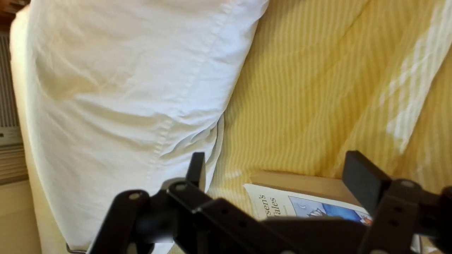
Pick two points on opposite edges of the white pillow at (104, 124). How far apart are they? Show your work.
Real size: about 29.2 cm
Edges: (29, 124), (222, 124)
Size in pixels = 222 - 29 = 193 px
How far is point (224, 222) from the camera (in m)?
0.085
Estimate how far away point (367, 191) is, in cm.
13.4
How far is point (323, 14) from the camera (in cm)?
30.9
